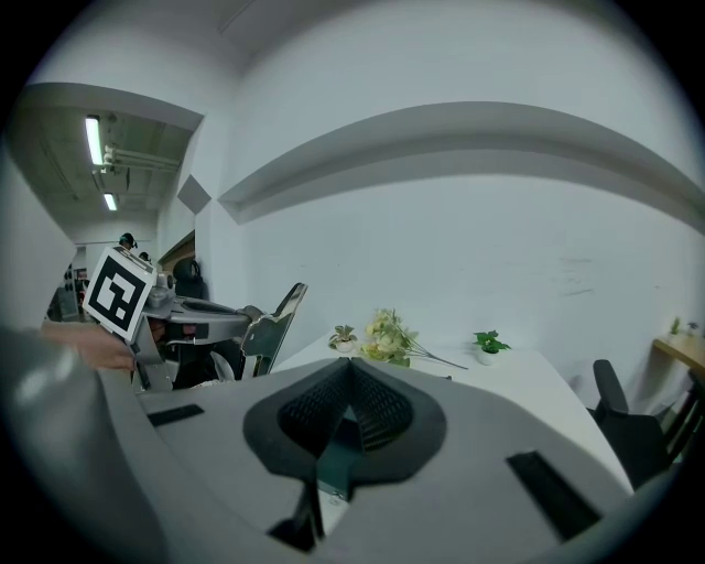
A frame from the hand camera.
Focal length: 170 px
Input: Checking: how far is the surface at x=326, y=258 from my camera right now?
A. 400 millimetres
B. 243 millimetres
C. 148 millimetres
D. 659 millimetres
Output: D
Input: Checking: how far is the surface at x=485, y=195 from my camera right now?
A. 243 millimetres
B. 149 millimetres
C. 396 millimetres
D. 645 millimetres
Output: C
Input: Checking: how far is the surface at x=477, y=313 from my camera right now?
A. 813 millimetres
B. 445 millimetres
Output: B
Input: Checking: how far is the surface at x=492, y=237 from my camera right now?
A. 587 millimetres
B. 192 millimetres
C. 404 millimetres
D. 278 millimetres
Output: C
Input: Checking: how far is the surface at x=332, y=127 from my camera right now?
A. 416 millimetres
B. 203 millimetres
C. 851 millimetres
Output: A
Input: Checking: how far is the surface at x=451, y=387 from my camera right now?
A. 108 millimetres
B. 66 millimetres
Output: B
